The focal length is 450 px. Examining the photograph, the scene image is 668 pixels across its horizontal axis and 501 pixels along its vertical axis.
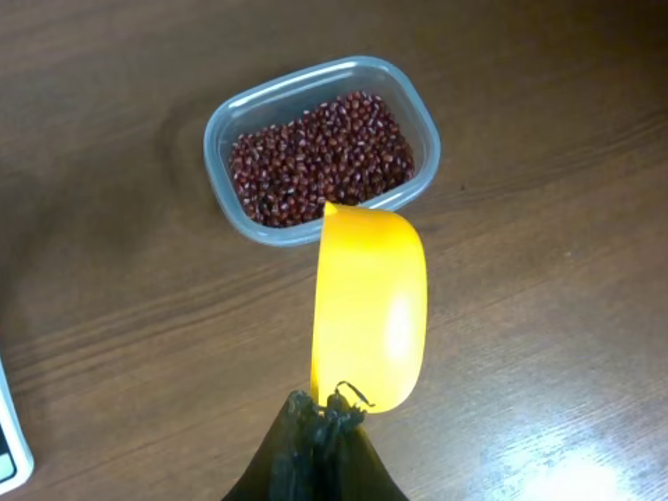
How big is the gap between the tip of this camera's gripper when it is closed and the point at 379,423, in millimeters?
269

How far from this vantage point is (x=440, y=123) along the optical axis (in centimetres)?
41.4

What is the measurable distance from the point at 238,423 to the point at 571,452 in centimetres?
25.5

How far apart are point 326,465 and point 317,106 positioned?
319 millimetres

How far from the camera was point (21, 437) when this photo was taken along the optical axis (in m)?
0.307

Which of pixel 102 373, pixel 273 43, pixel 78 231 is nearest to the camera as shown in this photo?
pixel 102 373

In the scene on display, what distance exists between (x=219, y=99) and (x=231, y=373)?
0.783 feet

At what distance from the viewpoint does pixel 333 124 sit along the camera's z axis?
0.356 meters

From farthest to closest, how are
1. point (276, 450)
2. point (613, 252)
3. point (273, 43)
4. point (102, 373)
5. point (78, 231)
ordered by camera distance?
point (273, 43) → point (613, 252) → point (78, 231) → point (102, 373) → point (276, 450)

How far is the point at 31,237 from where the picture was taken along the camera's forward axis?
14.02 inches

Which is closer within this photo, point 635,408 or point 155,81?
point 635,408

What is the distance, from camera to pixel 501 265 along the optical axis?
15.10 inches

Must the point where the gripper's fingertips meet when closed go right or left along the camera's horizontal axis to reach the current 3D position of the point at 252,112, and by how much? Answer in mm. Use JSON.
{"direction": "left", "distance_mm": 57}

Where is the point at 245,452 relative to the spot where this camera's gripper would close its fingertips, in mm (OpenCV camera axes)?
(-62, 114, 235)

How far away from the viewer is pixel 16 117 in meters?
0.382

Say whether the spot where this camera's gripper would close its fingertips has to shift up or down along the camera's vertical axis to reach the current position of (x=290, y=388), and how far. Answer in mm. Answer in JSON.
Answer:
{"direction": "down", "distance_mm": 71}

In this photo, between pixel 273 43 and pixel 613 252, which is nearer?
pixel 613 252

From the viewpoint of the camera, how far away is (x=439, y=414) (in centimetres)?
34.9

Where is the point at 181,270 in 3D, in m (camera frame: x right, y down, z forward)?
(-0.123, 0.016, 0.360)

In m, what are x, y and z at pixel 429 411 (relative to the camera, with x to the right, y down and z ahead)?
(0.073, 0.123, 0.348)

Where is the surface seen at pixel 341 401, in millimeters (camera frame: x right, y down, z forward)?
(1, 29, 87)

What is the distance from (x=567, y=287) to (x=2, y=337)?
0.453 metres

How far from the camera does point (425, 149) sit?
329 mm

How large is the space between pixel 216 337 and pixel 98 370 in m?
0.091

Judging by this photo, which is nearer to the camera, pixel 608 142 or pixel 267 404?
pixel 267 404

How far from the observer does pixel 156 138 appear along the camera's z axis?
38.8 centimetres

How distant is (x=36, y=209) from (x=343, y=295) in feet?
1.188
